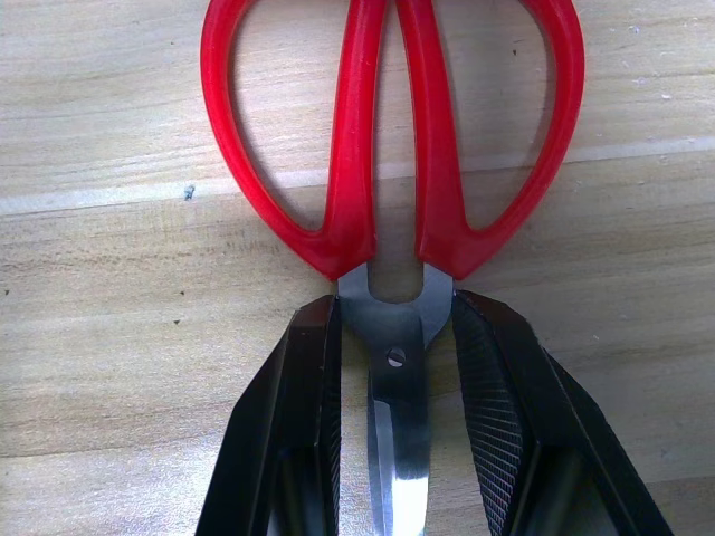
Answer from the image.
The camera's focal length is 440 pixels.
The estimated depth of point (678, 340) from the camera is 10.4 cm.
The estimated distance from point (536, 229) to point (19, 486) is 13.8 cm.
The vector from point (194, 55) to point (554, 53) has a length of 8.7 cm.
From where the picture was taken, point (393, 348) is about 9.9 cm away.
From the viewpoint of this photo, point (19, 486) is 10.5 cm away.
